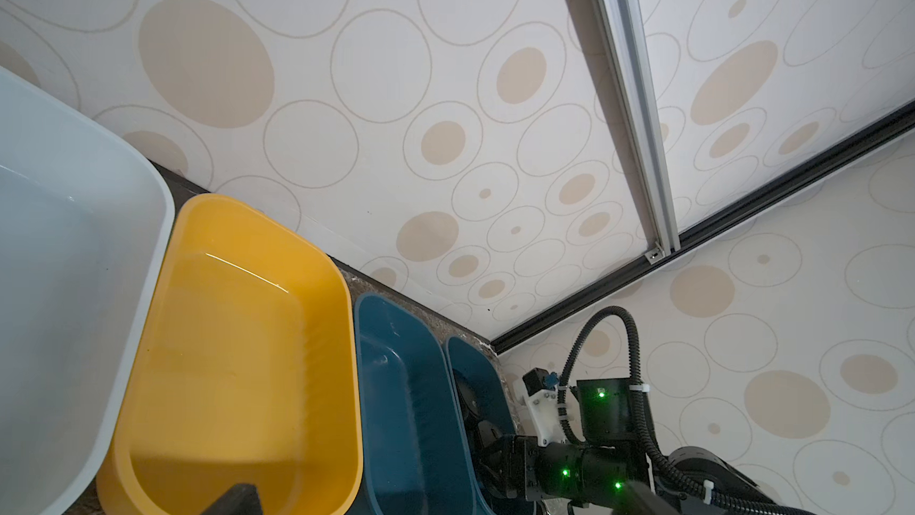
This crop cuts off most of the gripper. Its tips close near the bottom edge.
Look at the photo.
For the white tub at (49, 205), what's the left/right correction for the gripper? Answer in cm. Answer in a sentence. -> In the left-right direction, the white tub is displaced from the claw by 26.8 cm left.
How far should I advance the hand so its fingertips are level with the white tub? Answer in cm. Answer in a sentence. -> The white tub lies ahead of the gripper tips, along the gripper axis, by 18.7 cm.
vertical offset of the white tub from the tool axis in the gripper frame? Answer in cm. Answer in a sentence. -> To line the gripper up with the white tub in its own frame, it must move 3.1 cm up.
